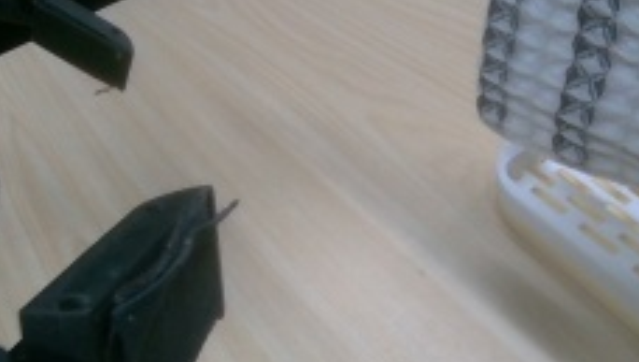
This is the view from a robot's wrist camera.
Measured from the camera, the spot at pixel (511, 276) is 11.0 inches away.
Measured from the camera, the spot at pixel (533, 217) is 10.7 inches away.
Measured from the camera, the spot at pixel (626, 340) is 9.6 inches away.
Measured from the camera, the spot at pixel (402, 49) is 16.5 inches away.
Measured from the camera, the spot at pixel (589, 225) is 10.7 inches away.
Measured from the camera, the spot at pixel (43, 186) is 15.5 inches away.
